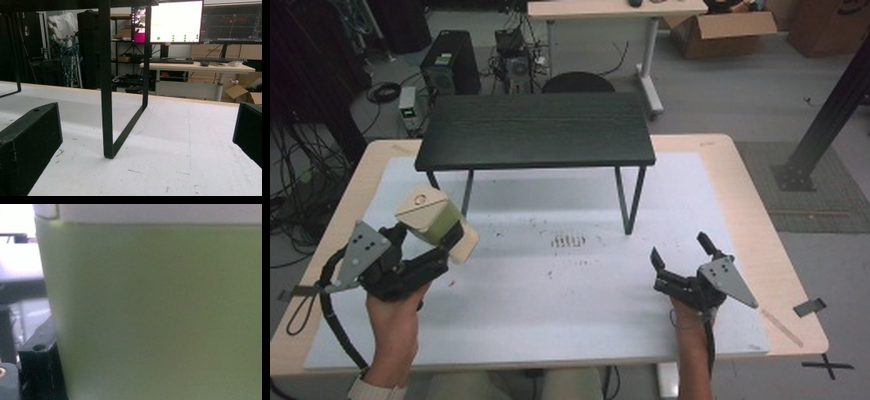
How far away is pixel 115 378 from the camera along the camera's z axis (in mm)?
61

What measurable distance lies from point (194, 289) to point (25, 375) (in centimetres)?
5.2

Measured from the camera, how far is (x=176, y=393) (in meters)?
0.062

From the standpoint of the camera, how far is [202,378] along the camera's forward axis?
0.060 metres

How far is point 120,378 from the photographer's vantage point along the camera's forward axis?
6.1cm

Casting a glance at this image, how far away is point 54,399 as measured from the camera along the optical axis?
0.242 ft

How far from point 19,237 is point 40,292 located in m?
1.557

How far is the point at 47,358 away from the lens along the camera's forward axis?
0.231 ft

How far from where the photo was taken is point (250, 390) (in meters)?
0.061

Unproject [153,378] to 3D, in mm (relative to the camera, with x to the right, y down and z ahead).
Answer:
(5, 18, 61)

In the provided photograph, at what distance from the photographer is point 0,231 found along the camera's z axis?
4.778 feet

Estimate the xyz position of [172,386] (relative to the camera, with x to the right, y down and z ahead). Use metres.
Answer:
(0.010, 0.020, 0.061)

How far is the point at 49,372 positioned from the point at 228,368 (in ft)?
0.154

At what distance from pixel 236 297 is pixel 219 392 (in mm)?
25

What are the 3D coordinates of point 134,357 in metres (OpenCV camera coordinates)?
(0.001, 0.013, 0.058)

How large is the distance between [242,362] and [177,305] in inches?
0.85

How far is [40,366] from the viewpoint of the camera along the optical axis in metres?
0.071
